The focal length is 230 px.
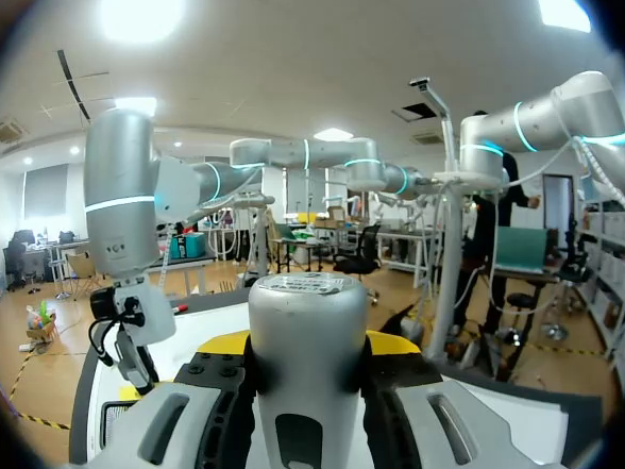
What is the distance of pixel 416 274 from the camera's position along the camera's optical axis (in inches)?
113.46

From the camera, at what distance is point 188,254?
57.16 inches

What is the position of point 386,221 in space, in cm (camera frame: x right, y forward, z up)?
(136.6, 401.1, 23.7)

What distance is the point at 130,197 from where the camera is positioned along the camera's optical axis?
0.18 metres

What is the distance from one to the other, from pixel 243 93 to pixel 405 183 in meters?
2.62

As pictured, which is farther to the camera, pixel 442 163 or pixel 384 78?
pixel 442 163

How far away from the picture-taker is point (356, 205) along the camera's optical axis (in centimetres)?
509.1

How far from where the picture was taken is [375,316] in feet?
7.00

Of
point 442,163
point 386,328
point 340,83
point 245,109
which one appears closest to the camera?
point 386,328

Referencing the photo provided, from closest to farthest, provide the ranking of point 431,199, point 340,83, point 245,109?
point 340,83 < point 245,109 < point 431,199

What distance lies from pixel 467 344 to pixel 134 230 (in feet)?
5.04

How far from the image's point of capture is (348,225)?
14.555ft

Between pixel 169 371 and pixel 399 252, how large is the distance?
12.872 feet

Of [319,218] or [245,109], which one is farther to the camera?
[319,218]

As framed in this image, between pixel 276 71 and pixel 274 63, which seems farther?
pixel 276 71

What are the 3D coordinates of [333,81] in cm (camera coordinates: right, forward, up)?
(24.9, 225.9, 185.3)

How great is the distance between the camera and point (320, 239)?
8.402 feet

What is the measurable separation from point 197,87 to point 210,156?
2838 mm

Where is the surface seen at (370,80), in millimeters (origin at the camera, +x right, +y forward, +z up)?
(688, 2159, 1839)

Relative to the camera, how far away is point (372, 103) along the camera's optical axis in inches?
109.14

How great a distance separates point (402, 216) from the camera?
4.07 meters

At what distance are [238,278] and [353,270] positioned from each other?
4.383 ft

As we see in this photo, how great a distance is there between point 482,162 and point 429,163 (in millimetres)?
4767
